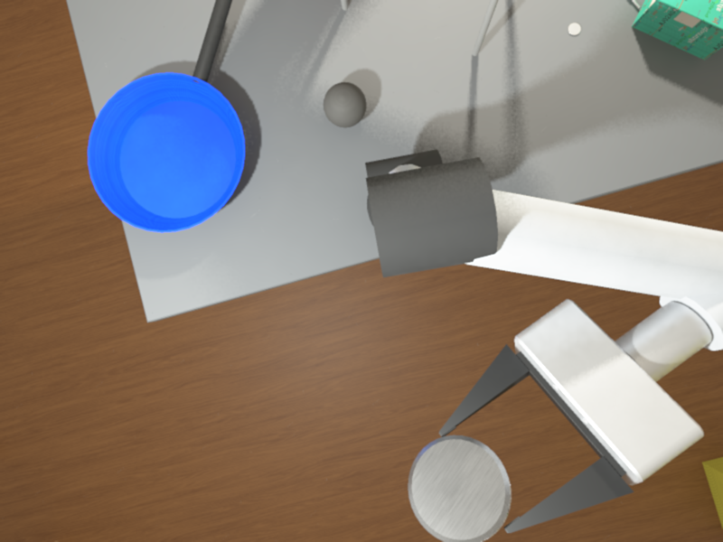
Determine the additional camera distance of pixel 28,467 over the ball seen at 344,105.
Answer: 37.3 inches
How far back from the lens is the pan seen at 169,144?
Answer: 30.5 inches
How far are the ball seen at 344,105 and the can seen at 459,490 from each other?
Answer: 20.5 inches
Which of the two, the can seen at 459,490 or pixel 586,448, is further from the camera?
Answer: pixel 586,448
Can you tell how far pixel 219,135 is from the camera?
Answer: 30.3 inches
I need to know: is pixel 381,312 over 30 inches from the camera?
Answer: yes
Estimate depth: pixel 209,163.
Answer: 30.3 inches
